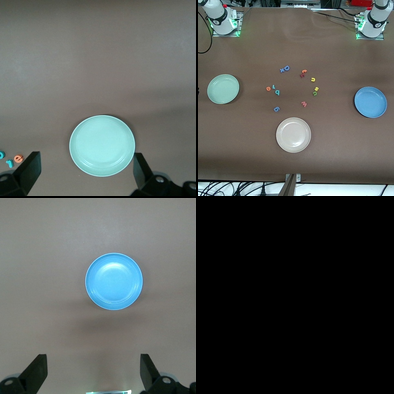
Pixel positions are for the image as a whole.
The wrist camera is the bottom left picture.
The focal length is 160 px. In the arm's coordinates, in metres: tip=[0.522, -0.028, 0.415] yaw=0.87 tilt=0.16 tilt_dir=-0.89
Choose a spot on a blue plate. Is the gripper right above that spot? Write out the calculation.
Blue plate: at (114, 281)
Going straight down, the gripper lands at: (104, 286)
Offset right in the image ~ 0.034 m
Offset up in the image ~ 0.018 m
Image right, in the arm's axes = (cos(yaw), sin(yaw)) = (cos(0.87), sin(0.87)) = (0.645, 0.764)
Image up, in the arm's axes = (-sin(yaw), cos(yaw)) = (-0.764, 0.645)
Move = offset right * image right + offset up * image up = 0.034 * (0.645, 0.764) + 0.018 * (-0.764, 0.645) = (0.008, 0.038) m
Goal = tip + move = (0.522, -0.028) + (0.008, 0.038) = (0.530, 0.010) m
Length of the move = sqrt(0.008**2 + 0.038**2) = 0.039 m
Lined up (within 0.02 m)? 0.039 >= 0.02, so no
